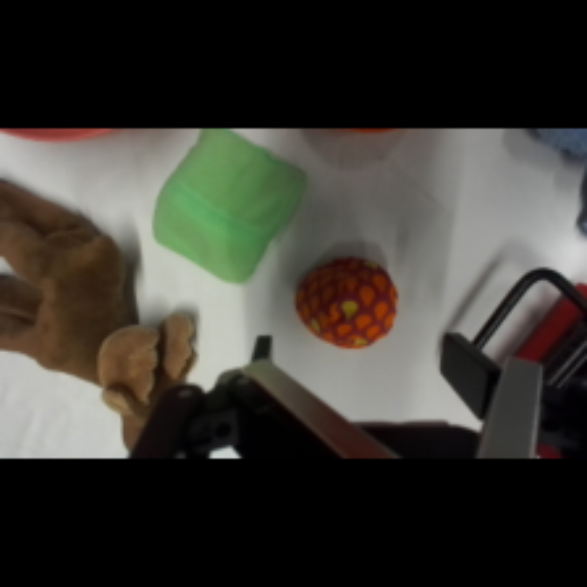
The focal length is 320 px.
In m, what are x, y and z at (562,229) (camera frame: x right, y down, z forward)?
(0.208, -0.053, 0.247)

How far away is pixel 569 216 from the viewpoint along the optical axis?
0.244 m

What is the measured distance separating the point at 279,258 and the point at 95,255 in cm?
13.0

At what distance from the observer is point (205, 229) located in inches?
8.13

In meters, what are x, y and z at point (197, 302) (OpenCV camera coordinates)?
(-0.083, 0.004, 0.270)

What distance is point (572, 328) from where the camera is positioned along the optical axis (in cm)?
23.2

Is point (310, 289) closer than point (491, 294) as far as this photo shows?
Yes

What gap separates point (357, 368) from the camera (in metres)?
0.287

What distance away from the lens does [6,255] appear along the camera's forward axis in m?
0.212

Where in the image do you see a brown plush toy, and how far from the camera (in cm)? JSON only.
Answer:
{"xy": [79, 307], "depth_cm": 22.2}

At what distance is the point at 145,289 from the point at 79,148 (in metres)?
0.114

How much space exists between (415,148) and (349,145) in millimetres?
48

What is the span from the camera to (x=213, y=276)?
10.36 inches

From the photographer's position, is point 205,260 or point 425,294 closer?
point 205,260

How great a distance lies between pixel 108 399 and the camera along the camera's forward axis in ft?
0.746

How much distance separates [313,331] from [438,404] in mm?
155

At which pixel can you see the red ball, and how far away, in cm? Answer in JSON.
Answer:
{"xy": [347, 302], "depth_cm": 21.2}

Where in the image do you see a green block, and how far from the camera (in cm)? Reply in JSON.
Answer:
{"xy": [229, 203], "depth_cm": 20.4}

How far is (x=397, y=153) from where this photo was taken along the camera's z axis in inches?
9.16

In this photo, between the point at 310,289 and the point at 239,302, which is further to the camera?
the point at 239,302
